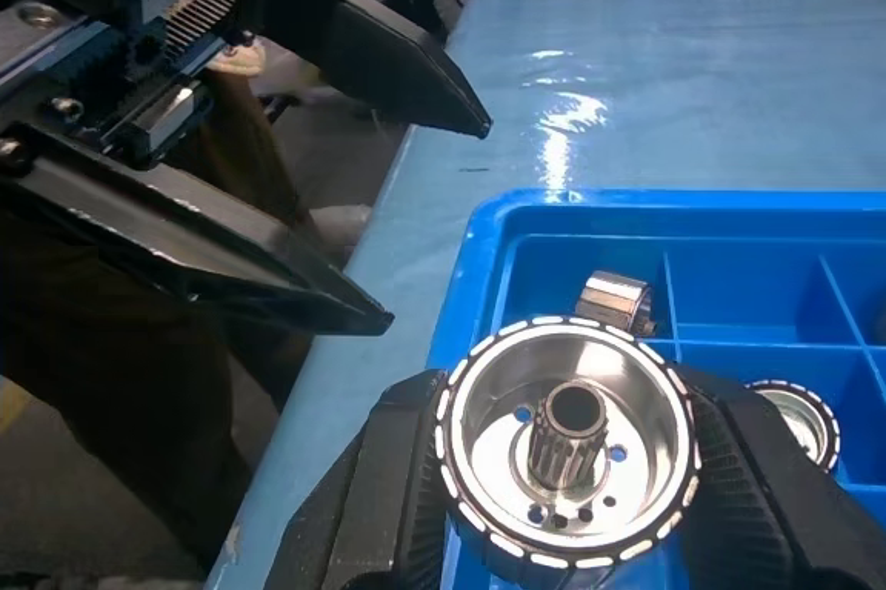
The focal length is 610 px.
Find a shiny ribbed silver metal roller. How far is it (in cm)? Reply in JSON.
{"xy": [565, 443], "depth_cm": 7.6}
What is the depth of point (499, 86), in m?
0.51
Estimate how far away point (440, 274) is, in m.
0.32
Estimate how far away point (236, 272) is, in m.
0.10
